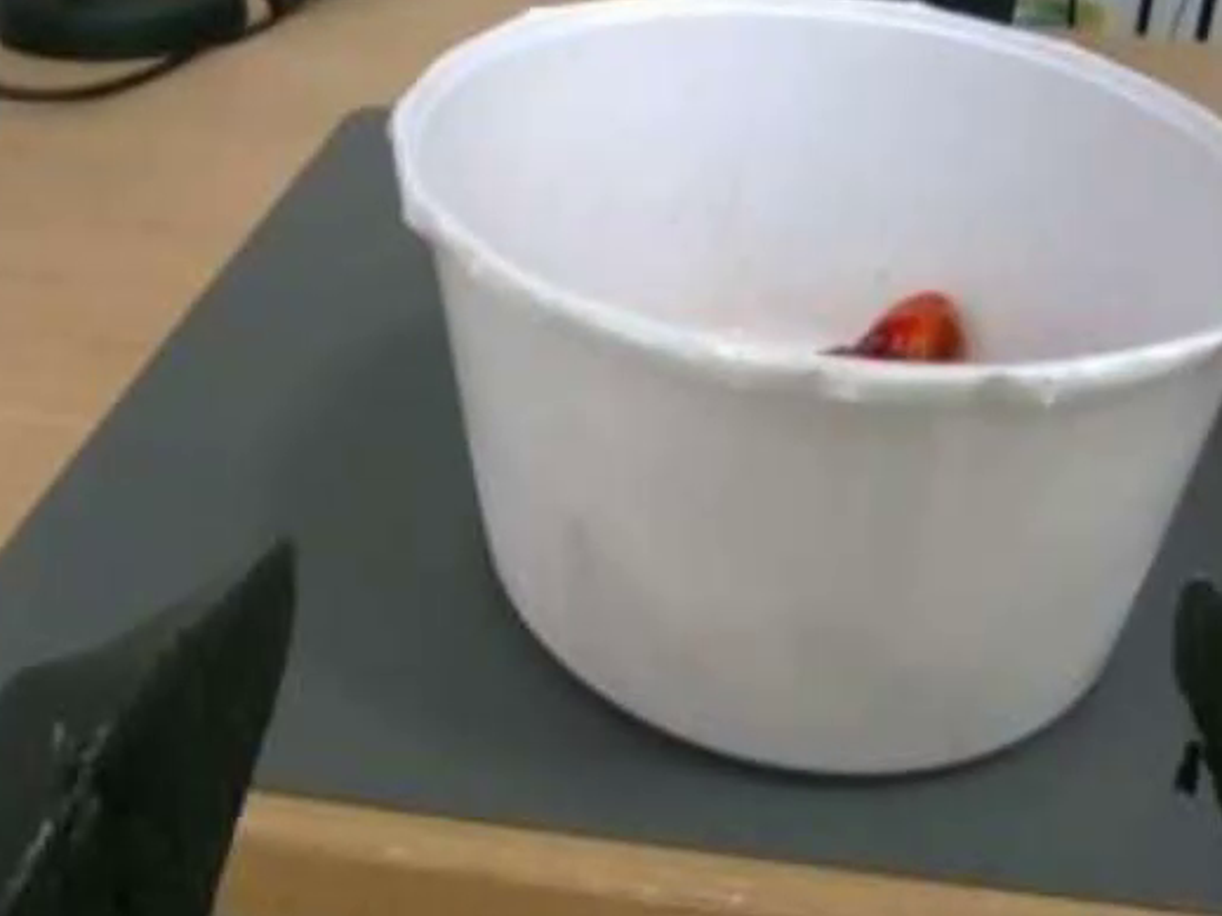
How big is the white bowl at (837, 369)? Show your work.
Real span ≈ 20.1 cm
Edge pixels: (393, 136), (1158, 537)
Apparent span = √((1158 − 393)² + (537 − 136)²) = 864 px
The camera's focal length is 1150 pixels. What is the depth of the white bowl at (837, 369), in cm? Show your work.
Distance from the camera = focal length × real span / apparent span = 1150 × 20.1 / 864 = 26.8 cm
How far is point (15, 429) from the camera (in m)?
0.384
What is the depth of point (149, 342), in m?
0.428
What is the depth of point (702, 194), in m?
0.415
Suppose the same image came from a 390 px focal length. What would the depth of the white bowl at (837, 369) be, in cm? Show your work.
Distance from the camera = focal length × real span / apparent span = 390 × 20.1 / 864 = 9.1 cm
